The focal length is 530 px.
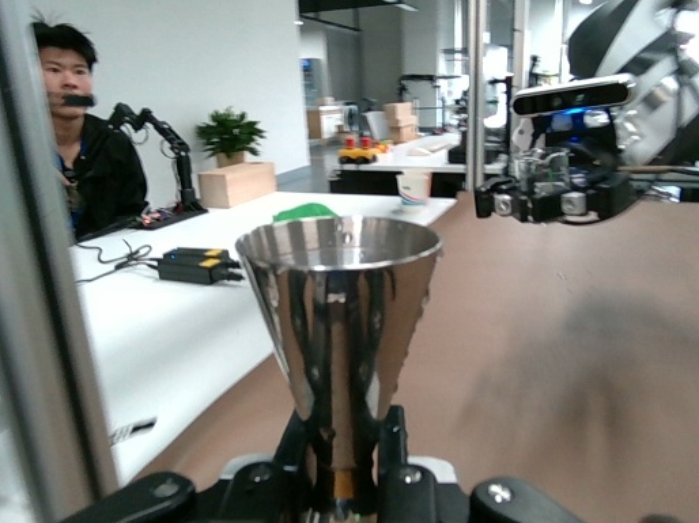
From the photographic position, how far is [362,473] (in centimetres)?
12.8

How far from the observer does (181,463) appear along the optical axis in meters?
0.414

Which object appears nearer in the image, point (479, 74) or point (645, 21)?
point (645, 21)

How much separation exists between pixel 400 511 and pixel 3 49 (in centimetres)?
27.9

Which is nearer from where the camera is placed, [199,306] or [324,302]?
[324,302]

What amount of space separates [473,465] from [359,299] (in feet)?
1.106

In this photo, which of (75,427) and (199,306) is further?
(199,306)

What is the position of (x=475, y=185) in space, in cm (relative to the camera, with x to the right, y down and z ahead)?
(32.8, -19.8, 135.1)

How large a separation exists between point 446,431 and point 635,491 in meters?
0.144

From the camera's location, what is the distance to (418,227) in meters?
0.134

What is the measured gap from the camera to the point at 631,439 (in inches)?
16.04

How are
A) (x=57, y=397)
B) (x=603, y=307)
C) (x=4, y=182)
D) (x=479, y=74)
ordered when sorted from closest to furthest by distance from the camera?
(x=4, y=182)
(x=57, y=397)
(x=603, y=307)
(x=479, y=74)

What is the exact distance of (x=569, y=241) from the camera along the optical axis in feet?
3.070

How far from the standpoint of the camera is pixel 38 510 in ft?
1.061

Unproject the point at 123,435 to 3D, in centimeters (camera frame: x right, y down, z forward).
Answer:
(-19.4, 15.0, 46.5)

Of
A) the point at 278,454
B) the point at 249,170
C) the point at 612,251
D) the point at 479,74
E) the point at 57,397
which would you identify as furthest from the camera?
the point at 249,170

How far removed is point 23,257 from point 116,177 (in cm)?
139.3

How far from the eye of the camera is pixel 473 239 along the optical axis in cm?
97.8

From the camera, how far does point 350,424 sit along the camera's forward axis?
121 mm

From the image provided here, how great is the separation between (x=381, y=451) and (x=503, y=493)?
0.119 ft

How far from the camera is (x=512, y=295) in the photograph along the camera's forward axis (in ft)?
2.332

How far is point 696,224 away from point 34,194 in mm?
1104

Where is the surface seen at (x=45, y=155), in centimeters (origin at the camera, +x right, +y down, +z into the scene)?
(-15.9, -5.6, 28.4)
